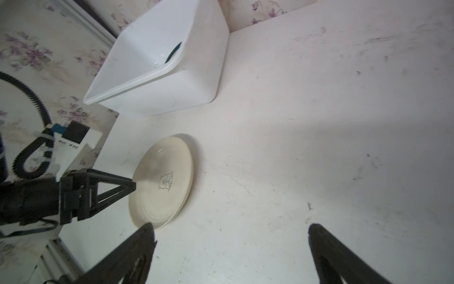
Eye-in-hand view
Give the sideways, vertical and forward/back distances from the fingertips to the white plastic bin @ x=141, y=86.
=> Left by 20.8 cm / up by 2.9 cm / forward by 32.2 cm
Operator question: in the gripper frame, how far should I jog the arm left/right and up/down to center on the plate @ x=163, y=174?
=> Left by 16.6 cm / down by 15.9 cm
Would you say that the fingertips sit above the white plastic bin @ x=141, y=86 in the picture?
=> No
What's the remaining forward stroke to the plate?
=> 25.8 cm
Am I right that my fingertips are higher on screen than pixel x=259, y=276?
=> Yes
